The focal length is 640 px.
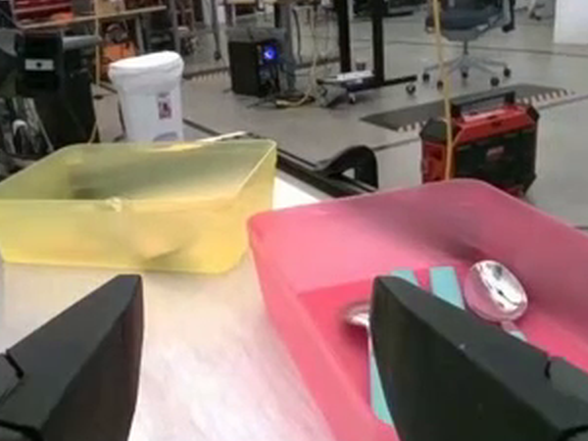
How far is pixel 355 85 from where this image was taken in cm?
484.5

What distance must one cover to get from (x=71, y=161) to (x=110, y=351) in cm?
66.7

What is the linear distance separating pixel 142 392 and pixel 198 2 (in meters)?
5.21

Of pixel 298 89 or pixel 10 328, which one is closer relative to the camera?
pixel 10 328

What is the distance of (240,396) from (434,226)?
0.743ft

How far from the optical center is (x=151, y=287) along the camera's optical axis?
0.52 metres

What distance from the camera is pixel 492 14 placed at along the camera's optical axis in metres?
5.15

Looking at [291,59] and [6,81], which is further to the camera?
[291,59]

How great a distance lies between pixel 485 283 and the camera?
1.558 ft

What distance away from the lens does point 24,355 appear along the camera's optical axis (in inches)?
2.76

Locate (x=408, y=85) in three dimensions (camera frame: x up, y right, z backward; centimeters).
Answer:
(103.6, 85.5, -495.6)

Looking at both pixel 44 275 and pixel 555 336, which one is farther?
pixel 44 275

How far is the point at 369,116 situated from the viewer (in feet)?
14.34

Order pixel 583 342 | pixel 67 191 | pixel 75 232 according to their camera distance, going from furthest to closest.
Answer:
pixel 67 191 → pixel 75 232 → pixel 583 342

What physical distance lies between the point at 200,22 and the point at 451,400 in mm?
5485

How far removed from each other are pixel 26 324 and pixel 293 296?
22.6cm

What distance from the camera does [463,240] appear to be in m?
0.53

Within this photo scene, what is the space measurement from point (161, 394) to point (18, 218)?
25.4 cm

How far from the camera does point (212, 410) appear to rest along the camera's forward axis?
373 mm

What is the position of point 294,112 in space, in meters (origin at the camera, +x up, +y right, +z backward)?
(0.792, -0.005, -4.656)

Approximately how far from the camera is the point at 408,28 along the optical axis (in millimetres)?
5734

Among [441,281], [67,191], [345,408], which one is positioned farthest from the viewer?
[67,191]

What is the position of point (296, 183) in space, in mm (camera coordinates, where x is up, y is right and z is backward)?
(44, 1, -741)
